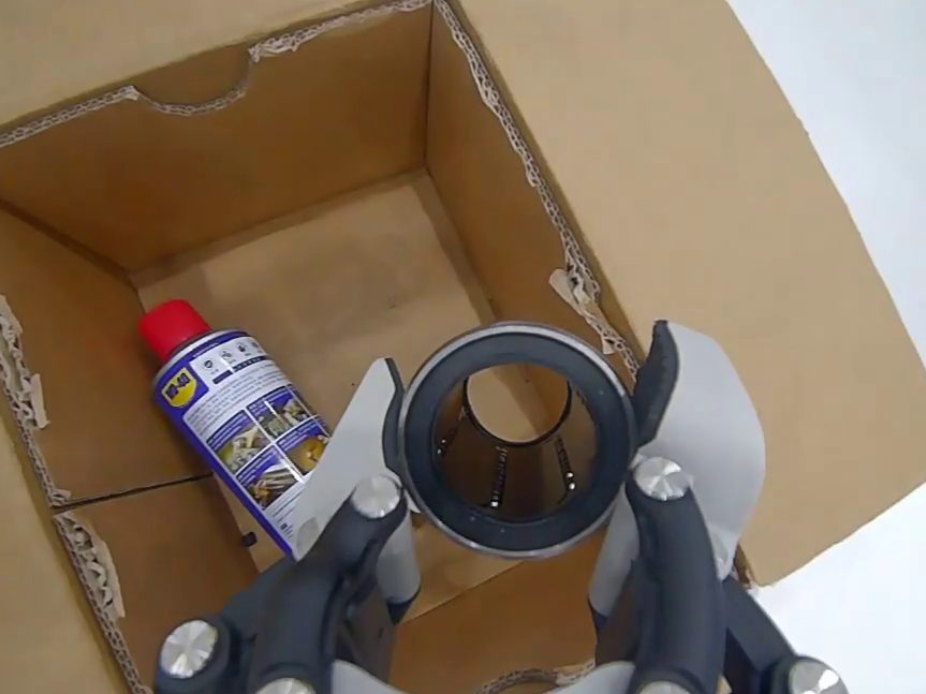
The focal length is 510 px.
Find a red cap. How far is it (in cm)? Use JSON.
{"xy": [174, 321], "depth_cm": 29.6}
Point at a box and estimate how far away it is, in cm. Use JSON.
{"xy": [207, 73], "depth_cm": 21.5}
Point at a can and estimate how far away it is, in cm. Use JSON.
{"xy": [221, 392], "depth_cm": 27.7}
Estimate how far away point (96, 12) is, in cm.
19.5
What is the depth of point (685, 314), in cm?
22.0
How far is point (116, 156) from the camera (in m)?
0.228
